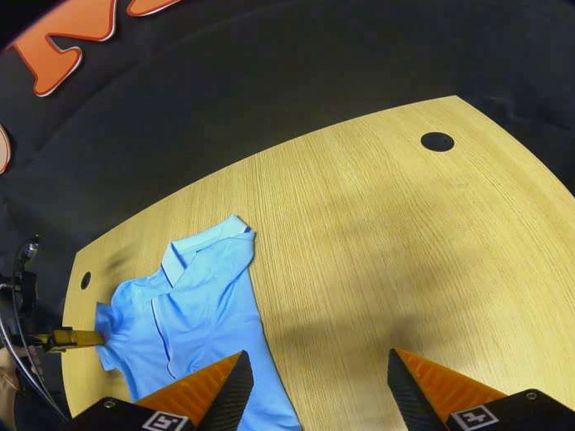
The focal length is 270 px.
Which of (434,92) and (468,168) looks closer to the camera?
(468,168)

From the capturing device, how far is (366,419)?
0.17 metres

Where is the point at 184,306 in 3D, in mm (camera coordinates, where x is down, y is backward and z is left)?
(143, -340, 151)

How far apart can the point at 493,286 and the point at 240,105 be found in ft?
1.45

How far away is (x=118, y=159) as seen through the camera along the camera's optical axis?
0.41 meters

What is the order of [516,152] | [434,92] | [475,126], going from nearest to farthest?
[516,152] < [475,126] < [434,92]

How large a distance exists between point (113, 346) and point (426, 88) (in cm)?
78.5

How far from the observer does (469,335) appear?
0.18 metres

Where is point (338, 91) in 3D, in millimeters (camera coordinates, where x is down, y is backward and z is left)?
(-239, -399, -79)

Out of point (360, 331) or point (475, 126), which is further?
point (475, 126)

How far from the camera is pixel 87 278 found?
0.53m

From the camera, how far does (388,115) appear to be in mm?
446

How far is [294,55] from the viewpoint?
0.32 metres

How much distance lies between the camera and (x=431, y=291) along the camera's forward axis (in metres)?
0.23

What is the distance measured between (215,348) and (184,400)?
22.5 centimetres

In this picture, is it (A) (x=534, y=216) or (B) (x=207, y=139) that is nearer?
(A) (x=534, y=216)

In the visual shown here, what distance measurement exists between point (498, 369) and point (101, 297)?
2.242 feet

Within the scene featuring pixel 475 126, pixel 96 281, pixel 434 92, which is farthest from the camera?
pixel 96 281

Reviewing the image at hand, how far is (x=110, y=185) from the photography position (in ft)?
1.53

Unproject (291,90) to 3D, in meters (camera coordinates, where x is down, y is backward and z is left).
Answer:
(-0.227, -0.384, -0.001)

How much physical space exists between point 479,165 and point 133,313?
0.61 meters

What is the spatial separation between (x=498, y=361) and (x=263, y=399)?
0.25 meters

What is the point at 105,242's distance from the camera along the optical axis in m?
0.58
